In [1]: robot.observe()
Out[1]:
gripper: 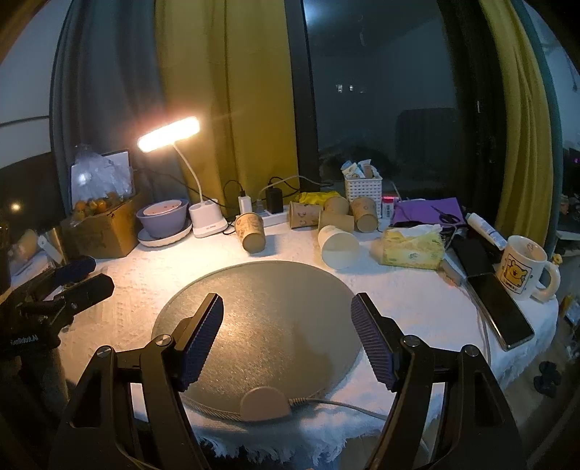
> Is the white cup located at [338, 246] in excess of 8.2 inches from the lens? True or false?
true
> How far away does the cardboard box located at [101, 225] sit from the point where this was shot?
17.1 inches
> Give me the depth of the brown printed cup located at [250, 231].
18.3 inches
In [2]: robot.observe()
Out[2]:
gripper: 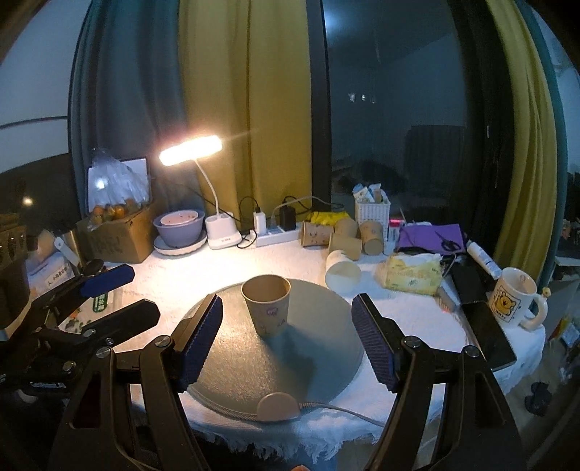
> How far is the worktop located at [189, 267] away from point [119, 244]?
9.0 inches
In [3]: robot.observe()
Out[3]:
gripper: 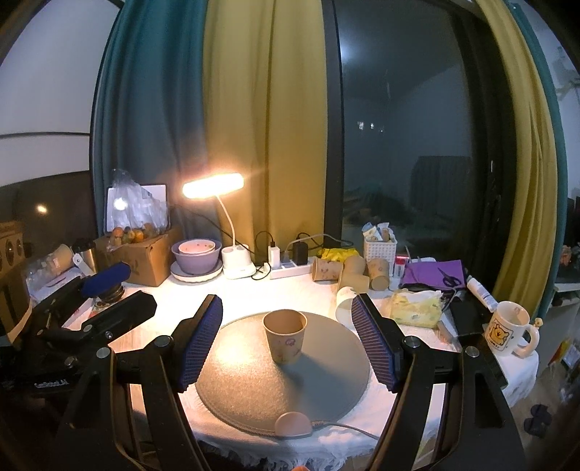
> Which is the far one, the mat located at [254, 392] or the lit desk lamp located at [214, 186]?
the lit desk lamp
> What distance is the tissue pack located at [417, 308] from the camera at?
15.6 inches
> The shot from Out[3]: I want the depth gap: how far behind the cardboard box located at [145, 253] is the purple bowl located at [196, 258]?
3.2 inches
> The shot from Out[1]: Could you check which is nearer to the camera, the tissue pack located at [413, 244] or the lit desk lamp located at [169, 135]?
the tissue pack
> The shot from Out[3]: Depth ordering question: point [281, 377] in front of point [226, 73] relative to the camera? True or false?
true
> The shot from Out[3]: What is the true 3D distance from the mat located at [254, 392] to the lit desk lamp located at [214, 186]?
17.9 inches
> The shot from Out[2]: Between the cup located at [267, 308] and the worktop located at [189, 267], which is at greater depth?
the worktop
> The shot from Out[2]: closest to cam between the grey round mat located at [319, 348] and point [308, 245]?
the grey round mat located at [319, 348]
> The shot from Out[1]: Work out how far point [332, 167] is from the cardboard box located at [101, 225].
28.2 inches
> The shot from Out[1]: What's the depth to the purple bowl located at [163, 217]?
20.4 inches
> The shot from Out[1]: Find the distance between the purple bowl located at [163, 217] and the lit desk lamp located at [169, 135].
8.4 inches
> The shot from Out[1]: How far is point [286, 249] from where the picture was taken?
19.4 inches
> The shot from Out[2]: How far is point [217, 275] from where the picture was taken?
19.9 inches
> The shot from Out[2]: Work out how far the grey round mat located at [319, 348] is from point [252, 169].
20.4 inches
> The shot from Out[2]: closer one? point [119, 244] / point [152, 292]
point [152, 292]
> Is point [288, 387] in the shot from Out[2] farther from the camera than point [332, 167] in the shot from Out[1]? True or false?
false
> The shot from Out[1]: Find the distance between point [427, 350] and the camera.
2.4 inches
